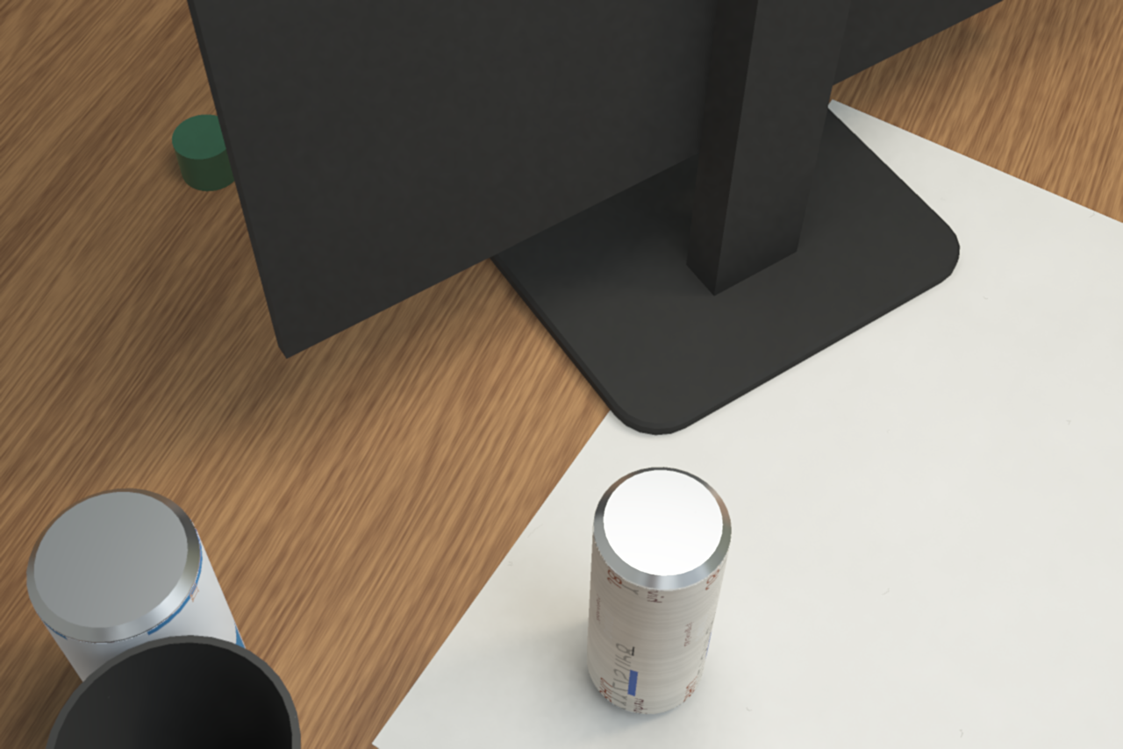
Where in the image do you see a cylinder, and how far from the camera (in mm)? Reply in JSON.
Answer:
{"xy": [202, 153], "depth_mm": 816}

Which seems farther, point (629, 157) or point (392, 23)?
point (629, 157)

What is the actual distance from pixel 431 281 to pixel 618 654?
188 mm

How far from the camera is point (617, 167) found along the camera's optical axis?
27.33 inches

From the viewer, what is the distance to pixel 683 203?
818 millimetres

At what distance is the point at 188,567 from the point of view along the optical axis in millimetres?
571

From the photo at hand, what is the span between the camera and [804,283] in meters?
0.788

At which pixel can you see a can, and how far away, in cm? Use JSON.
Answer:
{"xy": [124, 578], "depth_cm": 56.7}

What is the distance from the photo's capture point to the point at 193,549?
0.576m

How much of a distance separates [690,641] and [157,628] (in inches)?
8.23

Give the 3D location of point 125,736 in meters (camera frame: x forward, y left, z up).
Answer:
(0.583, 0.171, -0.141)

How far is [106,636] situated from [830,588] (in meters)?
0.329

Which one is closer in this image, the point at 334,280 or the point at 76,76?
the point at 334,280

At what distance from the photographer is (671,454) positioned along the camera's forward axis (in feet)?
2.428

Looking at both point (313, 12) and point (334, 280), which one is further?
point (334, 280)

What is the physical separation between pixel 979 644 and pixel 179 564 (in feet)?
1.182

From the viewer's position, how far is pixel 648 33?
63.4 centimetres

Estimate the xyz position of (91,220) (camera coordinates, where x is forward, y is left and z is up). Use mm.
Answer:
(823, 259, 85)

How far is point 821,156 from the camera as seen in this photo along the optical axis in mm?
838
